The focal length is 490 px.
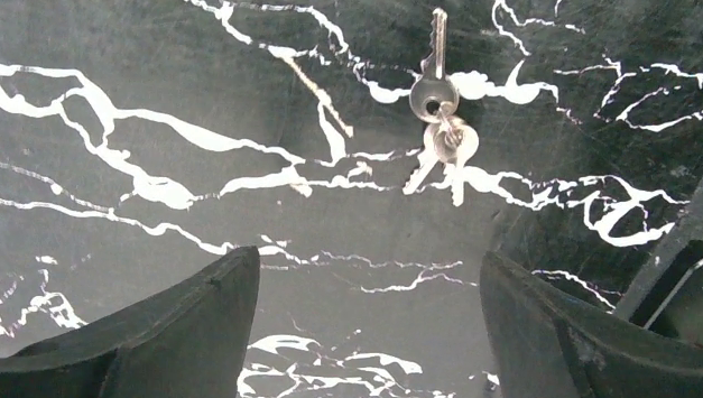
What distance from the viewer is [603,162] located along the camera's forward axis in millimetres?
159

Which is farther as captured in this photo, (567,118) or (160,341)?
(567,118)

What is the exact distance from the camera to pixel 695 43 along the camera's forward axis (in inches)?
5.35

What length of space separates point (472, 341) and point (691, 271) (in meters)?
0.093

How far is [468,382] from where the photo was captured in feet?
0.758

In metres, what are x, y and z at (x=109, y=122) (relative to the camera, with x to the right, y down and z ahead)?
(-0.078, -0.025, 0.159)

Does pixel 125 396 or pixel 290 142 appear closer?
pixel 125 396

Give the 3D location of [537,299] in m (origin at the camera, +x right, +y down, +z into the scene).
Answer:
(0.039, 0.021, 0.099)

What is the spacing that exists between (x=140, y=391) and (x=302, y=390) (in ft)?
0.570

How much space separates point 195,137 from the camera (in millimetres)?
161

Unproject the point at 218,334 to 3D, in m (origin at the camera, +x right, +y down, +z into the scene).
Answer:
(-0.031, 0.032, 0.114)

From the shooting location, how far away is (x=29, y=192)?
0.177m

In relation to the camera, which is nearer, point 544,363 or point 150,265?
point 544,363

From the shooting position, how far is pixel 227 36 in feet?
0.464

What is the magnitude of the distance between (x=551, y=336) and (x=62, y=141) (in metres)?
0.160

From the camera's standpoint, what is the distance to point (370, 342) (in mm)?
216

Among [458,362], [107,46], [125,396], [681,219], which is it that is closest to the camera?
[125,396]

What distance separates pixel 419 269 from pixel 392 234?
2.1cm

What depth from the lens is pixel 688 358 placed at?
0.214 feet

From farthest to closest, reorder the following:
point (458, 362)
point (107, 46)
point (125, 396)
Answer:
point (458, 362), point (107, 46), point (125, 396)

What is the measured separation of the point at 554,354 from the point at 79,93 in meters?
0.152

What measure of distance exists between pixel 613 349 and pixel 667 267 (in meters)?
0.147

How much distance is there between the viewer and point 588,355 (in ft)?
0.240
